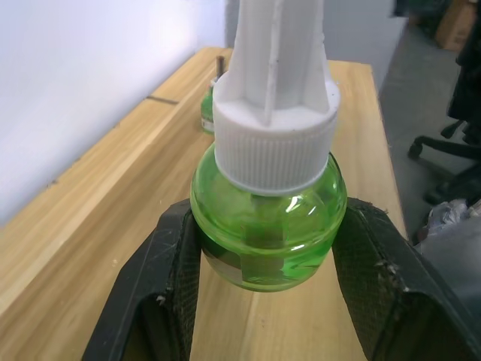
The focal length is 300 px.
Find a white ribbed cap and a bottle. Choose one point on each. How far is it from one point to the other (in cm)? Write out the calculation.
White ribbed cap: pixel (278, 98), depth ≈ 5.8 cm
Bottle: pixel (269, 197), depth ≈ 6.7 cm
Difference in the image plane ≈ 2.0 cm
Depth difference = 6.7 - 5.8 = 0.9 cm
Total distance = √(difference in the image plane² + depth difference²) = √(2.0² + 0.9²) = 2.2 cm
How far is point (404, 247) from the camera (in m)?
0.065
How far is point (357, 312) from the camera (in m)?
0.073
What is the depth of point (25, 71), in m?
0.238
